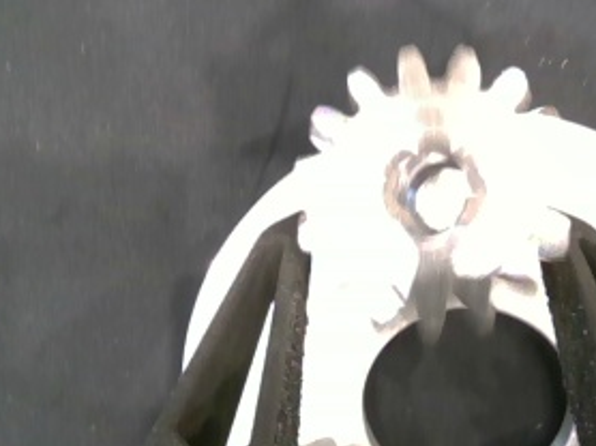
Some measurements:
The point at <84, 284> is zero inches above the tabletop.
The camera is six inches above the tabletop.
